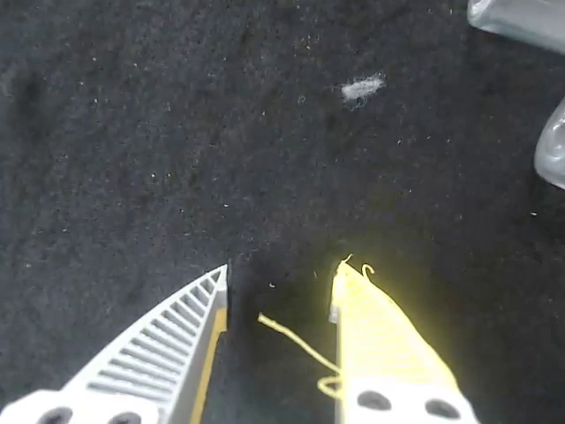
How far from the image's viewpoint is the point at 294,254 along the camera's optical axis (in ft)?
0.52

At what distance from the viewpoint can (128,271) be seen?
6.44 inches

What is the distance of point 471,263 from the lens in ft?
0.50

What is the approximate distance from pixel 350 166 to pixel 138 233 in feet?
0.30

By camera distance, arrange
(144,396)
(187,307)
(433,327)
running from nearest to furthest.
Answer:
1. (144,396)
2. (187,307)
3. (433,327)

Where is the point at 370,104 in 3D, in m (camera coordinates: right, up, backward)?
(0.039, 0.041, -0.159)

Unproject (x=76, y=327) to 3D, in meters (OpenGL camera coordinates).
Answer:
(-0.080, -0.049, -0.164)

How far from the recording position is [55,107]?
0.555ft

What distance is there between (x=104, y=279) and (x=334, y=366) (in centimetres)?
9.8

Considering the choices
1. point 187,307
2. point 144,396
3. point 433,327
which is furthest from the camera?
point 433,327

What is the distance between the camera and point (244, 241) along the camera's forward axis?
0.16m

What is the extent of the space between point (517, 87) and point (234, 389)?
0.16 metres

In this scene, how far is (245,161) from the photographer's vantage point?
0.532 feet

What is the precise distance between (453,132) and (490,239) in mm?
43

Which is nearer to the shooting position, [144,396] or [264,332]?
[144,396]

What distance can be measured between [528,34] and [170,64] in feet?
0.46

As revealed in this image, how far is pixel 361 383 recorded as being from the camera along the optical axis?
0.08 meters

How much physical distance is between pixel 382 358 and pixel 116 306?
11.4 cm

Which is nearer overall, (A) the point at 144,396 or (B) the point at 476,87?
(A) the point at 144,396

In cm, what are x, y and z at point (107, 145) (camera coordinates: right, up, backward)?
(-6.8, 2.6, -16.7)

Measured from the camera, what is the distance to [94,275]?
0.16m

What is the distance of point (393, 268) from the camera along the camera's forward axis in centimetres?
15.6

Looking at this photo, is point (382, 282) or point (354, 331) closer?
point (354, 331)
